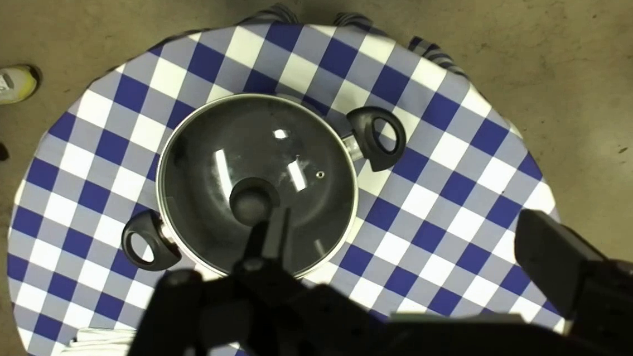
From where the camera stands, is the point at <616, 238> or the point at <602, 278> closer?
The point at <602, 278> is nearer the lens.
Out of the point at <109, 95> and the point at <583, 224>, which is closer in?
The point at <109, 95>, by the look of it.
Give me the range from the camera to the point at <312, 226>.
Roughly 0.588 m from the viewpoint.
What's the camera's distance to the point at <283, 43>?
About 0.553 m.
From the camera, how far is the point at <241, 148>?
The point at <241, 148> sits about 0.580 m away.
